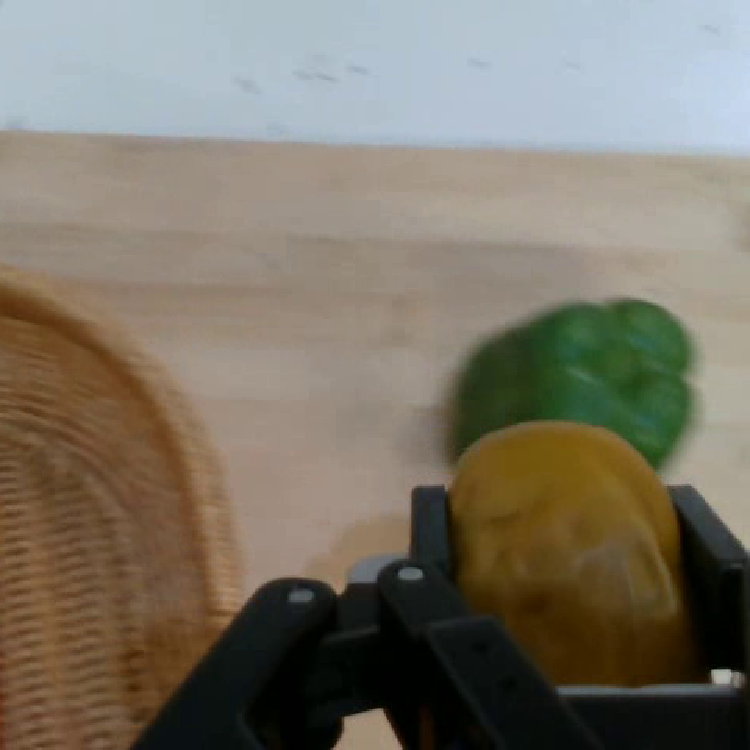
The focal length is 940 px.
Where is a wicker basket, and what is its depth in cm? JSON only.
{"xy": [67, 471], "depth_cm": 35.5}
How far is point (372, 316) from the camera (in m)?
0.387
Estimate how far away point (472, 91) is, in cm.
42.8
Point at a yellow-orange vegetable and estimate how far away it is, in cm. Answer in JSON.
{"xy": [575, 546], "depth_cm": 14.8}
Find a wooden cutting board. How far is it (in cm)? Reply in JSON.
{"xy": [272, 249], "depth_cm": 39.9}
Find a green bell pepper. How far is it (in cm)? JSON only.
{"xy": [582, 375], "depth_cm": 29.1}
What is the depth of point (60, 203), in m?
0.412
